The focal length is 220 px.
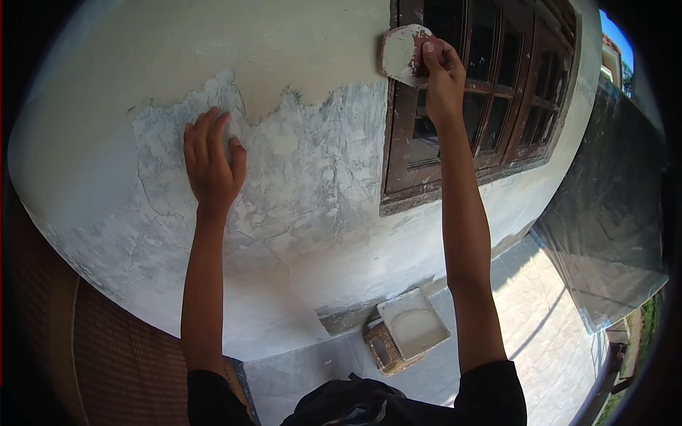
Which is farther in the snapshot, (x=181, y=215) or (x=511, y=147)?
(x=511, y=147)

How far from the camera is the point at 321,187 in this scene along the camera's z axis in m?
0.393

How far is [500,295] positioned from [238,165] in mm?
2040

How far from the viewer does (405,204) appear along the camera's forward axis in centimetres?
54.6

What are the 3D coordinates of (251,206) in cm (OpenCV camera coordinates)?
(-15.8, -2.1, 36.5)

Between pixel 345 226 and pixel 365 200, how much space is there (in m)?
0.076

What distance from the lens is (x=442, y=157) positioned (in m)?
0.287

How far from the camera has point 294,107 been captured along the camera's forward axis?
0.271m

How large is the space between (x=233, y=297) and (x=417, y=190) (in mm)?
602

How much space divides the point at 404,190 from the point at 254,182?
358 millimetres

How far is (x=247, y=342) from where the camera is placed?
3.032 feet

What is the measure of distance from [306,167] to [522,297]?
208.9 cm

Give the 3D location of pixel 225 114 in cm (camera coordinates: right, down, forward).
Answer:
(-15.0, -13.4, 23.1)

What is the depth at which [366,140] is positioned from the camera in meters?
0.354

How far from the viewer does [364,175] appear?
407 mm

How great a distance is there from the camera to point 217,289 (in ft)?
0.966

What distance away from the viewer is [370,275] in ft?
2.497

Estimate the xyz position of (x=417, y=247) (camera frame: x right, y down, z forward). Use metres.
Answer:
(0.269, 0.104, 0.728)

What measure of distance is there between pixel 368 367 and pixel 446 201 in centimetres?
131.4
